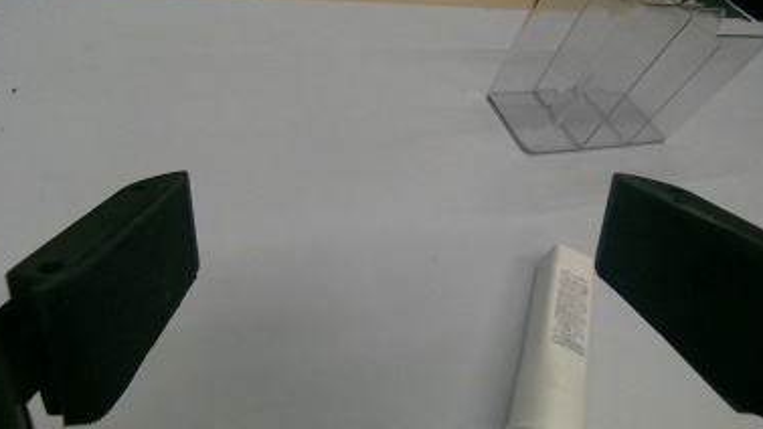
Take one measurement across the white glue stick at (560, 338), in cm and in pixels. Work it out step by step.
Actual size ≈ 2.3 cm
Endpoints: (527, 336), (587, 340)
Size in the image = sqrt((587 - 527)^2 + (340 - 336)^2) = 60 px
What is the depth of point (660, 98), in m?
0.269
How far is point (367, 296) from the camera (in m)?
0.190
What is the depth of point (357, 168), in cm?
23.6
